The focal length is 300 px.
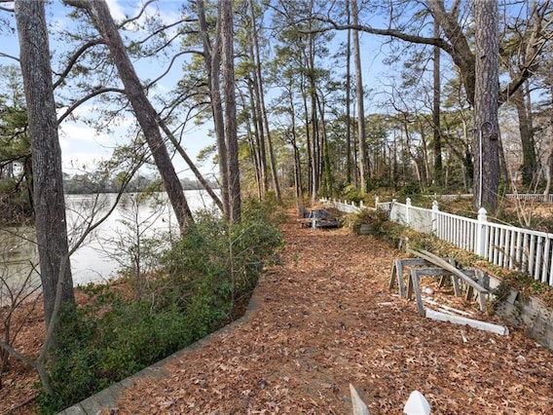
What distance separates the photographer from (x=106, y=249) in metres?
3.54

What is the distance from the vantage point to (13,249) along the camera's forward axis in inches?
138

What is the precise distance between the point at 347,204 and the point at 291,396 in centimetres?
1127

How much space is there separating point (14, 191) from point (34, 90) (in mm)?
2638

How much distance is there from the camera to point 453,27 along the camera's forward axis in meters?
7.04

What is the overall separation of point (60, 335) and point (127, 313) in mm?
777

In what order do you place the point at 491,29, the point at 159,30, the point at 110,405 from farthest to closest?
the point at 159,30, the point at 491,29, the point at 110,405

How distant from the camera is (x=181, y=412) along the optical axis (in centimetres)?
216

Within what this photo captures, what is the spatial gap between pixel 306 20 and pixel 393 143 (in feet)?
65.7

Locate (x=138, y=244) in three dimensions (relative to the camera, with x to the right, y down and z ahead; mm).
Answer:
(-1635, 433, 3516)

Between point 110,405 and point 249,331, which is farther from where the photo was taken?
point 249,331

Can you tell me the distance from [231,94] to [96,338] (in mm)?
5308

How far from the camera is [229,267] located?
13.2 feet

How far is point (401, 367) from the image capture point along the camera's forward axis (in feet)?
8.72

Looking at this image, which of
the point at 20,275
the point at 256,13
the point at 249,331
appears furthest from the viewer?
the point at 256,13

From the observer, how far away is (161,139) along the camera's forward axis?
230 inches

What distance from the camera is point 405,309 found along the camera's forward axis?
3959mm

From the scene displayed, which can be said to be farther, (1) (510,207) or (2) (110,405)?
(1) (510,207)

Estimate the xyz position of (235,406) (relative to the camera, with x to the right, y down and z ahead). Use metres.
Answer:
(-0.31, 1.46, 2.20)

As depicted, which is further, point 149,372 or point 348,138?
point 348,138

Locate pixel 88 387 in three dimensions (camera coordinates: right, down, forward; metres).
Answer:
(-1.69, 1.61, 2.65)

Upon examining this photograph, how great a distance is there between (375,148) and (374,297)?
79.1 feet

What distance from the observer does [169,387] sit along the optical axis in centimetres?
243
